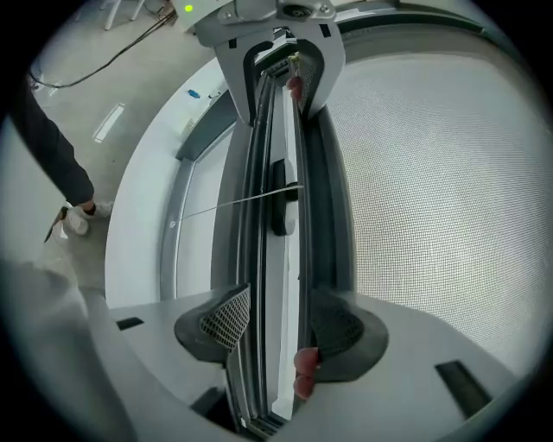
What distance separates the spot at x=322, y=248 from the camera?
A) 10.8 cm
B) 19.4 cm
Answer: A
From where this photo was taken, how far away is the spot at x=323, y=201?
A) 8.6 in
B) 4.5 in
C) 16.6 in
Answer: B
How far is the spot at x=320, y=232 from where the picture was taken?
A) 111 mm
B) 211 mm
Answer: A
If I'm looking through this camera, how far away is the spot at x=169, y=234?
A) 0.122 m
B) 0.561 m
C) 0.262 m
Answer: B
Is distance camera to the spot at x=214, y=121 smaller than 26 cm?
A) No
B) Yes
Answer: A
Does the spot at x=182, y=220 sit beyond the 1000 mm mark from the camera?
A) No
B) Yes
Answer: A
